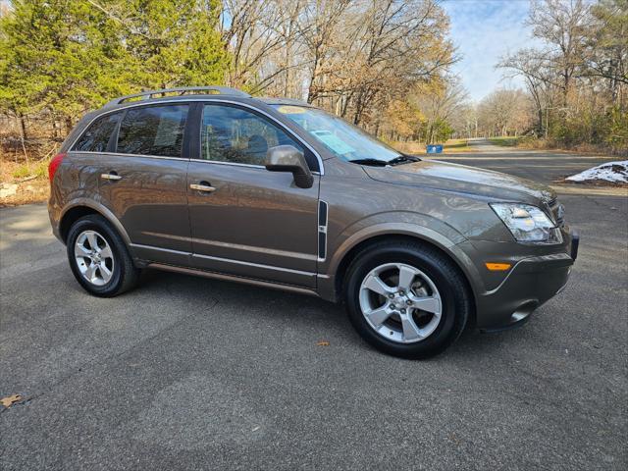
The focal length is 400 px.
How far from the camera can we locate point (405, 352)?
270 centimetres

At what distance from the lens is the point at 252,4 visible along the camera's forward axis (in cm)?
1435

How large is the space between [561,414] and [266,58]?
59.6 ft

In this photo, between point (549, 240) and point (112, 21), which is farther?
point (112, 21)

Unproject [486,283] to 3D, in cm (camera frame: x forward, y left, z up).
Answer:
(247, -106, -29)

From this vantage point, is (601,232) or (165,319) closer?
(165,319)

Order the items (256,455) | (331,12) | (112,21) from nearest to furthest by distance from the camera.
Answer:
(256,455) < (112,21) < (331,12)

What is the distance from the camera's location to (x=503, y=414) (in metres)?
2.18

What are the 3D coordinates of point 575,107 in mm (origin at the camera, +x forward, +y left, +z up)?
(33625, -21984, 10765)

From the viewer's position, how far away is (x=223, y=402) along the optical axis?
7.48 feet

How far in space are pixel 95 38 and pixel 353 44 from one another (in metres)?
15.9

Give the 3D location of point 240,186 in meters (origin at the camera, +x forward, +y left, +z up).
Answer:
(3.04, 0.56, 0.37)

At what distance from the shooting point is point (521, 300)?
8.21 ft

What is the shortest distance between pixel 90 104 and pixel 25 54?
2454mm

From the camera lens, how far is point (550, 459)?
1.87 m

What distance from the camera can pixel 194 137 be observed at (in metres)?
3.33

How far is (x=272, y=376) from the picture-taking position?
2539mm

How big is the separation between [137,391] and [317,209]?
1.61m

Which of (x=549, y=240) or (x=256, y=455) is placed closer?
(x=256, y=455)

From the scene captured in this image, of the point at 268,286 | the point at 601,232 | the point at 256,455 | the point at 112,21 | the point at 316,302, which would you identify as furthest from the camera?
the point at 112,21

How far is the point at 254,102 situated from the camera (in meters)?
3.17

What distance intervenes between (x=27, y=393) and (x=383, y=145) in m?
3.28

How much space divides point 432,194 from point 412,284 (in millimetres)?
605
